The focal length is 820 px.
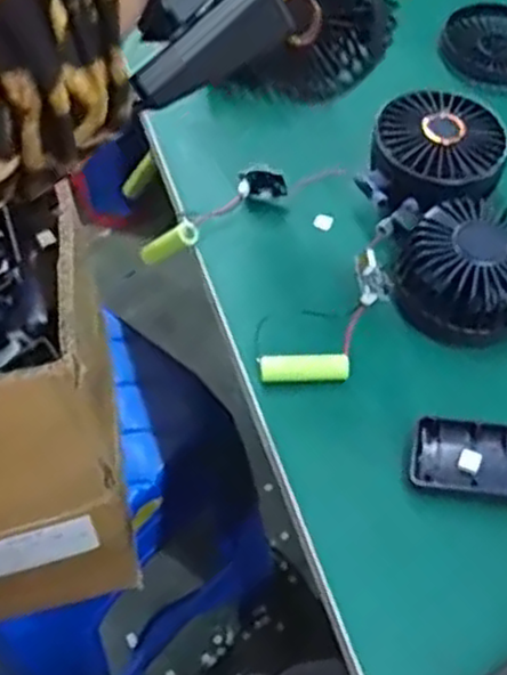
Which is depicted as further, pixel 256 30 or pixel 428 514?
pixel 428 514

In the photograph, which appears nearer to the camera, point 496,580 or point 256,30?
point 256,30

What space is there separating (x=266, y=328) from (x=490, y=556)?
0.180 metres

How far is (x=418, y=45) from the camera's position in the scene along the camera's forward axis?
2.075 ft

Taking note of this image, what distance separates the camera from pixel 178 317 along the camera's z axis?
1430mm

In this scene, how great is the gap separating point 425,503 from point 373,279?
0.133 meters

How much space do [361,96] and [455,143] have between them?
112 millimetres

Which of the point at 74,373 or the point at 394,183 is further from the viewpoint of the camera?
the point at 394,183

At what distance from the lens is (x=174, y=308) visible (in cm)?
144.8

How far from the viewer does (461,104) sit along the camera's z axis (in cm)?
54.6

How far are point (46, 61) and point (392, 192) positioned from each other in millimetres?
282

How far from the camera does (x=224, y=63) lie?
351 millimetres

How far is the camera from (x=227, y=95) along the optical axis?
1.980ft

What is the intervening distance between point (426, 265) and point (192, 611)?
0.610m

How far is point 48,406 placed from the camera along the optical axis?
1.333 ft

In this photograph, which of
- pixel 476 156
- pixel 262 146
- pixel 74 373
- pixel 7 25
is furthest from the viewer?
pixel 262 146

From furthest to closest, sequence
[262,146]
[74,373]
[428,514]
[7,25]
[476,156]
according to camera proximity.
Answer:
[262,146], [476,156], [428,514], [74,373], [7,25]

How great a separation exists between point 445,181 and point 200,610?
625 millimetres

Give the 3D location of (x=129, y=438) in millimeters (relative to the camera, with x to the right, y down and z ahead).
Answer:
(-104, 86, 694)

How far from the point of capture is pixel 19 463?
441 mm

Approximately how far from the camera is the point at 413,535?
1.501ft

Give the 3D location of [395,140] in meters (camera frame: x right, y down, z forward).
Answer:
(0.091, -0.124, 0.531)

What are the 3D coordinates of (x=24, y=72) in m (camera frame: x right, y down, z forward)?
(-0.075, -0.086, 0.285)
